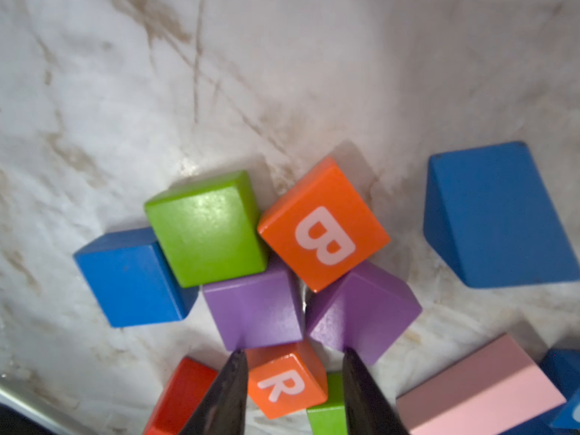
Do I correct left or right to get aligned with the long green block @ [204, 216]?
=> The answer is left.
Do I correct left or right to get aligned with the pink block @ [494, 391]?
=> The answer is right.
